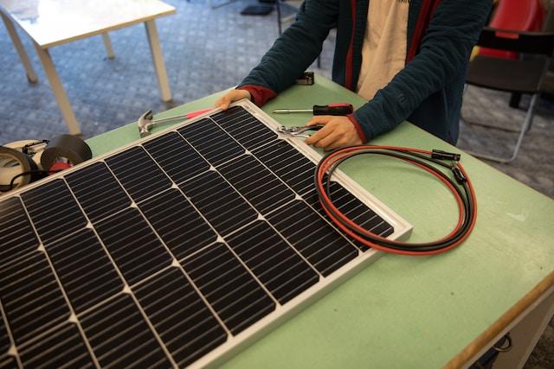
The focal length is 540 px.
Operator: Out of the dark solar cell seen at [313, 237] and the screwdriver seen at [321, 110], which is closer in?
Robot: The dark solar cell.
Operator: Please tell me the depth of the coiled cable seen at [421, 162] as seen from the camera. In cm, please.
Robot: 116.2cm.
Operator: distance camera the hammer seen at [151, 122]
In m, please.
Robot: 1.315m.
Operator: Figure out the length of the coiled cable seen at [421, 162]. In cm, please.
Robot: 32.5cm.
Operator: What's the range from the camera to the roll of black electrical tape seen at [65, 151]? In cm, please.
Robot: 114.4cm.
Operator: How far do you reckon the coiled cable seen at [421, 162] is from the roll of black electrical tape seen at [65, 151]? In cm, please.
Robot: 75.7cm.
